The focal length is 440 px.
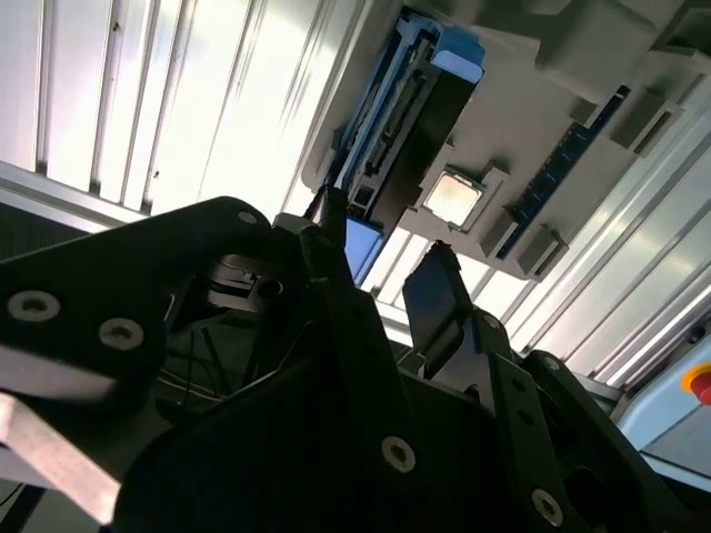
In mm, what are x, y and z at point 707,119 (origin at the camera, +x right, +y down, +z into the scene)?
(247, -101, 304)

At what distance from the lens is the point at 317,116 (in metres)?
0.309

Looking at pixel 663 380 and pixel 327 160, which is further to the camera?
pixel 663 380

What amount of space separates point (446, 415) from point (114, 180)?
337mm

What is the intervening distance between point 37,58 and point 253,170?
15.9 cm

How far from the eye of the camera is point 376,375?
7.6 cm

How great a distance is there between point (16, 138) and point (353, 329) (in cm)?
36.1

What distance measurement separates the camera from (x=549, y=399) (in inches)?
4.18

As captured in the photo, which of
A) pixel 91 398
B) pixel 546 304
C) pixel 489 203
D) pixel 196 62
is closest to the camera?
pixel 91 398

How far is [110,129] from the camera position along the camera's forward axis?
31.8cm

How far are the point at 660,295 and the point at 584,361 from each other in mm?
90

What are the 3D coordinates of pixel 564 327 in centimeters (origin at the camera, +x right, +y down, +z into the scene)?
(19.4, 5.8, 40.3)

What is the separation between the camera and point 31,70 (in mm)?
297

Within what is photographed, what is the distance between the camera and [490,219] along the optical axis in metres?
0.336

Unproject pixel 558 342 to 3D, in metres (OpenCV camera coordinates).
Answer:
(0.193, 0.074, 0.412)

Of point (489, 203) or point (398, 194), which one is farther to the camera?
point (489, 203)

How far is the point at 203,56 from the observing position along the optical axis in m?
0.291

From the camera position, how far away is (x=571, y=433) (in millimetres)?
99

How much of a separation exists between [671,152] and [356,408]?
355mm

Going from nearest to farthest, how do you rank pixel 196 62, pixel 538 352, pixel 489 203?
1. pixel 538 352
2. pixel 196 62
3. pixel 489 203

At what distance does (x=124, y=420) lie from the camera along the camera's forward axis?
2.51 inches

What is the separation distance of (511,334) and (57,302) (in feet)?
1.309

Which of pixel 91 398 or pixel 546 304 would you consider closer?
pixel 91 398
